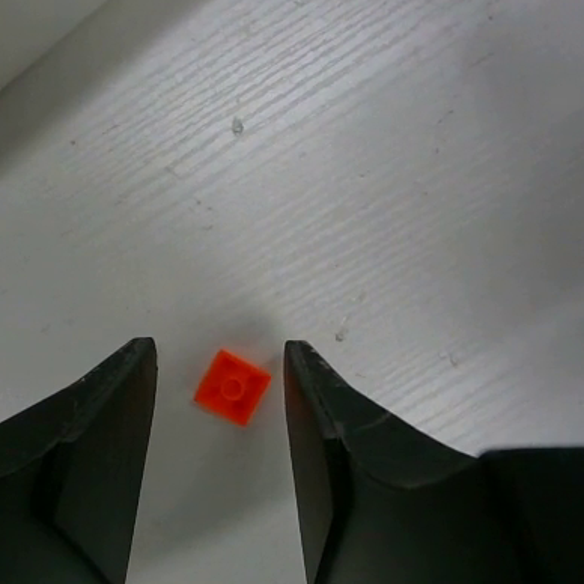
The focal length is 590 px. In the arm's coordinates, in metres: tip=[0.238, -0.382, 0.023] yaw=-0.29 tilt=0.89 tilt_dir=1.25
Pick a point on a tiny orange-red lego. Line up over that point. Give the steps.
Tiny orange-red lego: pixel (232, 384)
Going straight down, the gripper lands at: (227, 348)
Error right in the picture ≈ 0.002 m
Error up in the picture ≈ -0.010 m
Picture right, in the arm's axes = (cos(yaw), sin(yaw)) = (cos(-0.29), sin(-0.29)) = (0.958, -0.286)
Picture up, in the arm's axes = (-sin(yaw), cos(yaw)) = (0.286, 0.958)
Move = error right × picture right + error up × picture up = 0.002 × (0.958, -0.286) + (-0.010) × (0.286, 0.958) = (-0.001, -0.010) m
Goal = tip + move = (0.238, -0.382) + (-0.001, -0.010) = (0.237, -0.392) m
Length of the move = √((-0.001)² + (-0.010)²) = 0.010 m
Already lined up (within 0.02 m)? 0.010 < 0.02, so yes
